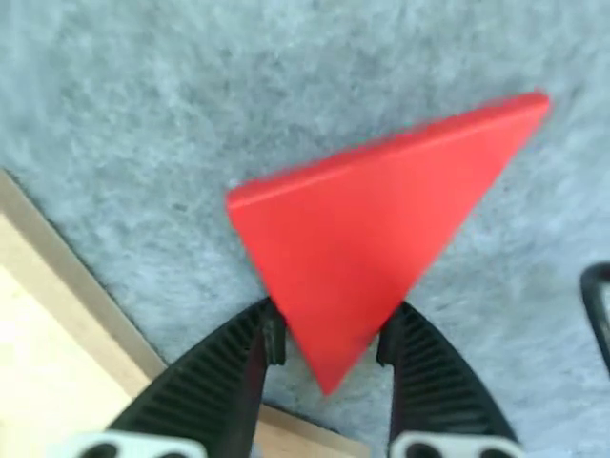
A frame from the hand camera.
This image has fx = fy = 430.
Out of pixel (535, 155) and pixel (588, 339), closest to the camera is pixel (535, 155).
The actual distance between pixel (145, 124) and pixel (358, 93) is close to 4.5 cm.
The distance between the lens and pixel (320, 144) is 9.4 cm.
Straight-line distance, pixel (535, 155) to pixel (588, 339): 6.6 cm.
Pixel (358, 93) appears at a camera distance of 8.9 cm.
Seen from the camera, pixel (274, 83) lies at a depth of 8.7 cm.
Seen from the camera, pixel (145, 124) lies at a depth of 9.1 cm.
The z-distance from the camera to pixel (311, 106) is 9.0 cm.
